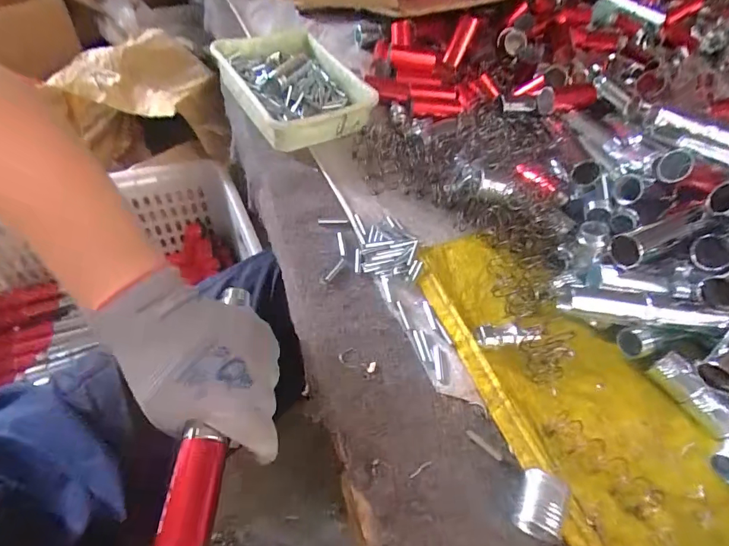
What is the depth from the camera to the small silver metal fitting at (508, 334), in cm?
35.3
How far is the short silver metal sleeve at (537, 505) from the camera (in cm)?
27.2
